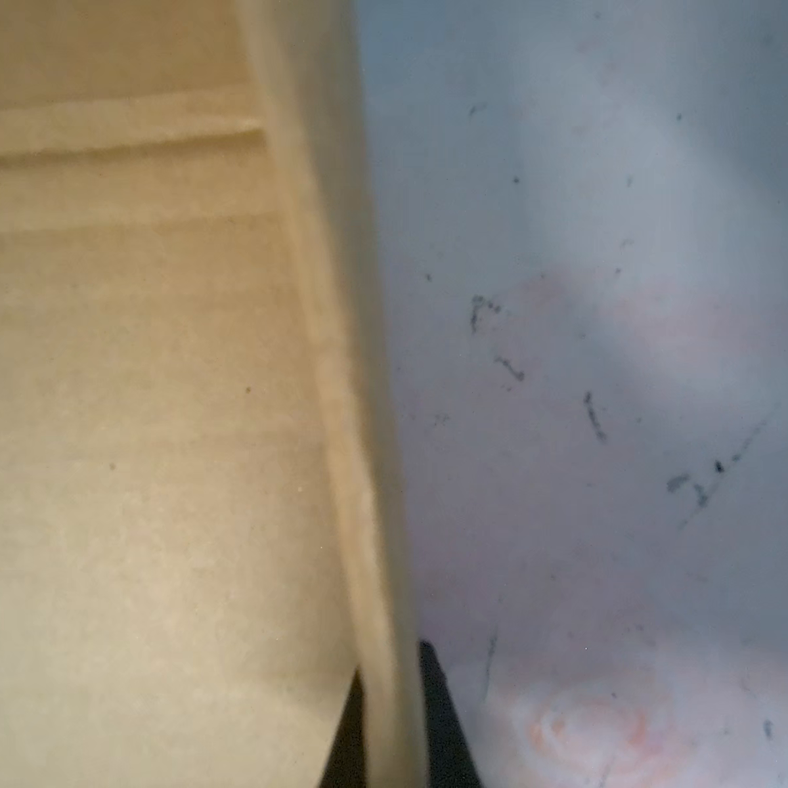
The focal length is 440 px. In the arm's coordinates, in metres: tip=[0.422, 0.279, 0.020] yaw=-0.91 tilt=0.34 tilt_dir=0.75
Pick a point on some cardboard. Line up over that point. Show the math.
Cardboard: pixel (51, 600)
Spot straight below the gripper: (388, 653)
Gap right in the picture ~ -0.066 m
Gap up in the picture ~ 0.017 m
Picture right, in the arm's axes = (cos(yaw), sin(yaw)) = (cos(-0.91), sin(-0.91)) = (0.614, -0.790)
Picture up, in the arm's axes = (-sin(yaw), cos(yaw)) = (0.790, 0.614)
Move = gap right * picture right + gap up * picture up = -0.066 * (0.614, -0.790) + 0.017 * (0.790, 0.614) = (-0.027, 0.063) m
New position = tip + move = (0.422, 0.279) + (-0.027, 0.063) = (0.395, 0.342) m
Length of the move = sqrt((-0.027)**2 + 0.063**2) = 0.069 m
Already lined up (within 0.02 m)? 0.069 >= 0.02, so no
